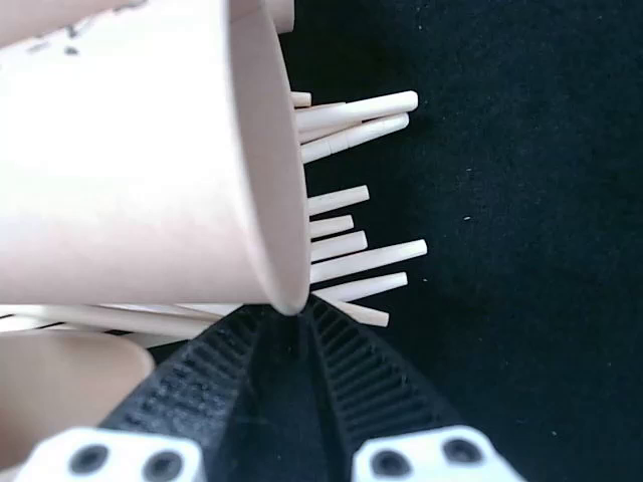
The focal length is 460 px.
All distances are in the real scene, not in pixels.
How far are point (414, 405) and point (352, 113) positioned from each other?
0.300 feet

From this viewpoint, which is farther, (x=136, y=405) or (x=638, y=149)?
(x=638, y=149)

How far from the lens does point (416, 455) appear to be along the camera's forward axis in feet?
0.250

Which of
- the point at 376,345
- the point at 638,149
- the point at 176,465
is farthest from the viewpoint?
the point at 638,149

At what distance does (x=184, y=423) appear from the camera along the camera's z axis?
86 millimetres

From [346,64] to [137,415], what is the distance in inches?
4.88

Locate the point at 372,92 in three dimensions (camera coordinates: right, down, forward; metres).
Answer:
(0.019, -0.048, 0.155)

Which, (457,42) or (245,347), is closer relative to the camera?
(245,347)

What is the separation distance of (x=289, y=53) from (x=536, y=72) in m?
0.082

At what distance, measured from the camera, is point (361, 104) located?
145 mm

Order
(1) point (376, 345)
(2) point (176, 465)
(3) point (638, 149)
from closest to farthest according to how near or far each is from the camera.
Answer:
(2) point (176, 465), (1) point (376, 345), (3) point (638, 149)

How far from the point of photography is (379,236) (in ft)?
0.511

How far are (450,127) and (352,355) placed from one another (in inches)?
3.54

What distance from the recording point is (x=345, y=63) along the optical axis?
0.514 ft

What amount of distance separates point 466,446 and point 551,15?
13.8 centimetres

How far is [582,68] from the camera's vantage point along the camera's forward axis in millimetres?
148

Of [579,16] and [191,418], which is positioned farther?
[579,16]

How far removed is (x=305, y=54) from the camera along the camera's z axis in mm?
158

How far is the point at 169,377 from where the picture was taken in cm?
9.7

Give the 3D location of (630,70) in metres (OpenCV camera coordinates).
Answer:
(0.100, -0.052, 0.145)

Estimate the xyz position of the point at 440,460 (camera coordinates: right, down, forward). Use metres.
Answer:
(0.021, 0.037, 0.076)

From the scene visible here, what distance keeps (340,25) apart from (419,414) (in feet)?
0.416

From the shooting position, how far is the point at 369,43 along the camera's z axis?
0.511ft
